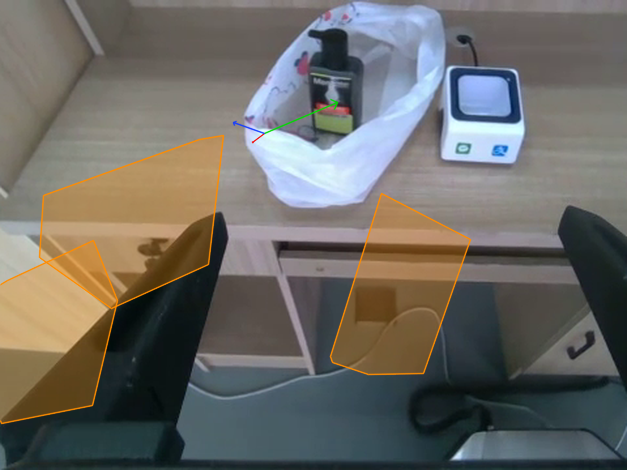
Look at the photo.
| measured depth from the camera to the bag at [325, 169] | 44 centimetres |
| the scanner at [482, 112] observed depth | 49 centimetres |
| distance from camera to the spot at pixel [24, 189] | 54 centimetres |
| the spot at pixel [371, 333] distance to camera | 111 centimetres |
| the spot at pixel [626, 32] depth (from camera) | 66 centimetres |
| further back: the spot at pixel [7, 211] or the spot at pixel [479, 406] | The spot at pixel [479, 406] |
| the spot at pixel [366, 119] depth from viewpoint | 57 centimetres |
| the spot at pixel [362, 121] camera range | 57 centimetres |
